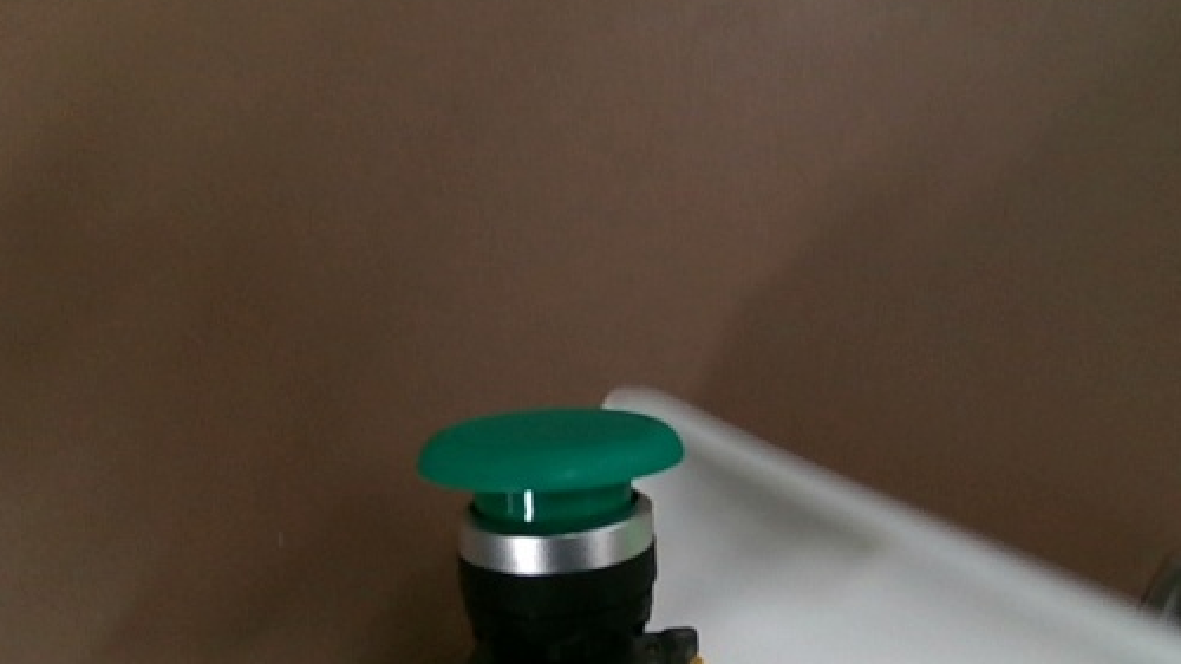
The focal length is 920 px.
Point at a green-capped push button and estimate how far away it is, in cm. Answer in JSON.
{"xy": [556, 469], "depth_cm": 12.6}
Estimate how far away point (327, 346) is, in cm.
29.5
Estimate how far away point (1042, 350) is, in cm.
29.6
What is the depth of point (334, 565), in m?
0.30
